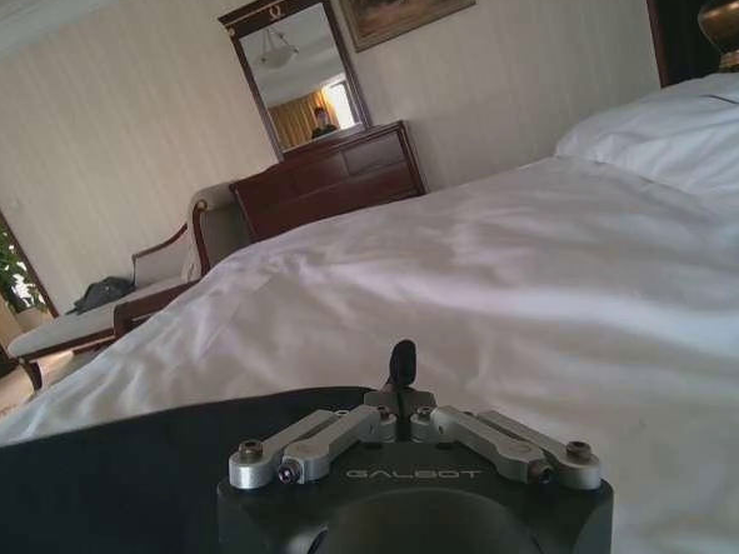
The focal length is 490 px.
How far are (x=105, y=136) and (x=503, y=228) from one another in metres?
3.700

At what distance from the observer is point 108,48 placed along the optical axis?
3389mm

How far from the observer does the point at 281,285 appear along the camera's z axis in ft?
2.985

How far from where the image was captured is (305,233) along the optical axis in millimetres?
1405

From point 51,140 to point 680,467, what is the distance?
437.5cm

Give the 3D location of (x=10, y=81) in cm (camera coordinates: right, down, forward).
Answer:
(-258.6, -140.7, 354.9)

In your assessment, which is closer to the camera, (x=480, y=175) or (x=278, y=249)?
(x=278, y=249)

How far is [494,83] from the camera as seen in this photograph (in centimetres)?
315.0

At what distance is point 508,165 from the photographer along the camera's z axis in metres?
3.265

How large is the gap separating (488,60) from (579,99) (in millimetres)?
629

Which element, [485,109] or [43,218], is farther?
[43,218]

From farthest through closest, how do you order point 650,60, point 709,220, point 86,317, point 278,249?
point 86,317, point 650,60, point 278,249, point 709,220

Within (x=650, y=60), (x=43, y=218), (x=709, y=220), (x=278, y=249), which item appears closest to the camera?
(x=709, y=220)

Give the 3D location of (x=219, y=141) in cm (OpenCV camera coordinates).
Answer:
(-106.1, -95.6, 348.5)

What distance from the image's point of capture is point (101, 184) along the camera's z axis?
3.698m

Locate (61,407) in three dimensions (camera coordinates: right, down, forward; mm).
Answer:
(-417, 177, 659)

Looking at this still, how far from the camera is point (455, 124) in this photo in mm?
3255

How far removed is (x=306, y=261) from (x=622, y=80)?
2893mm

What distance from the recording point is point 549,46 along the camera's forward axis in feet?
9.989

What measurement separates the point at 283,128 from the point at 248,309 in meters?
2.795

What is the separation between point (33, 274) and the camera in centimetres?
402.2

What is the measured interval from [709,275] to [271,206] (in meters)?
2.897

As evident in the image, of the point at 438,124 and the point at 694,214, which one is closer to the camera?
the point at 694,214
